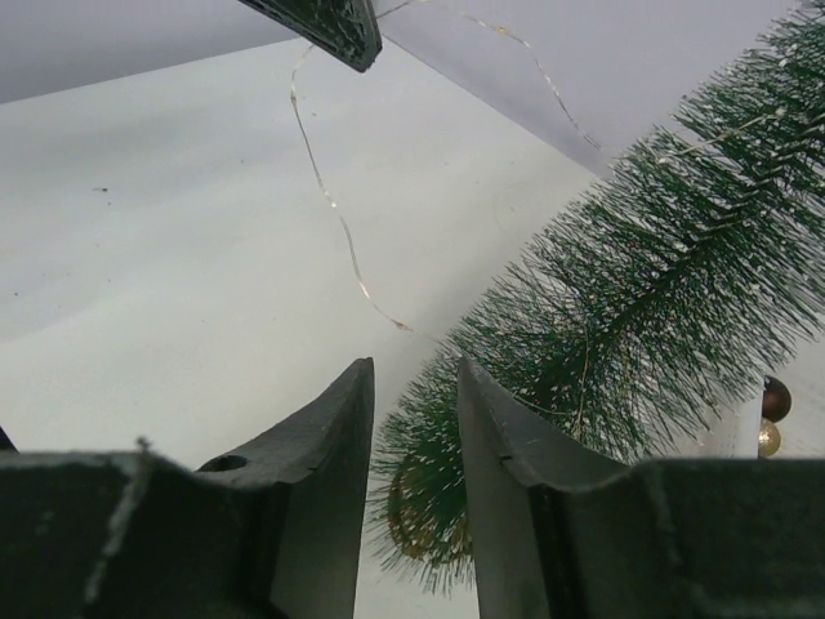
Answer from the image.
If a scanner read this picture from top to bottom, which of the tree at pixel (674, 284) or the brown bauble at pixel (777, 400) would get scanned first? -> the tree
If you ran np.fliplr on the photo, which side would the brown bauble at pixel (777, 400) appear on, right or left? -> left
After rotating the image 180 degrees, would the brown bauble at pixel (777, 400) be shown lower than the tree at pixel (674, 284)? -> no
